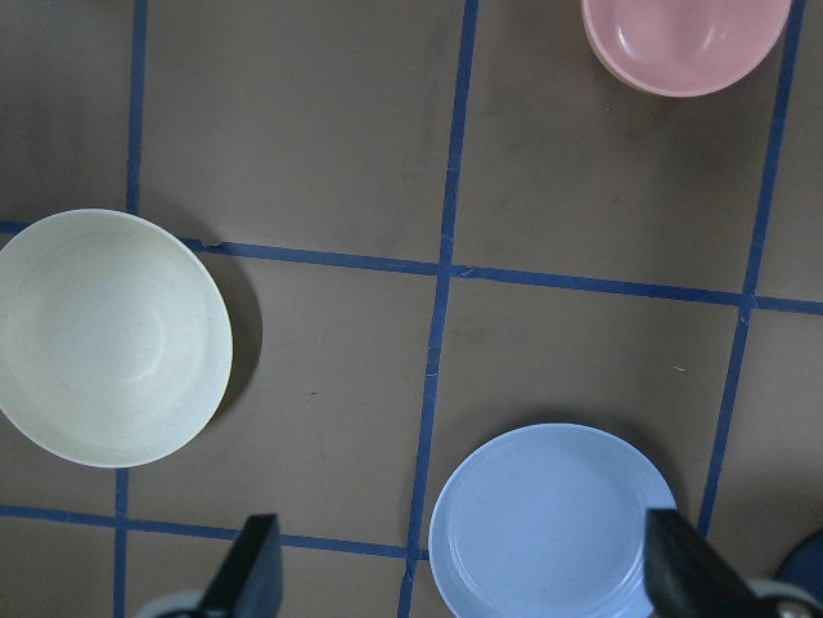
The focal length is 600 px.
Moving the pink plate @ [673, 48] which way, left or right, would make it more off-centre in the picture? right
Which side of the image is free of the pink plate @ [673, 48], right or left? left
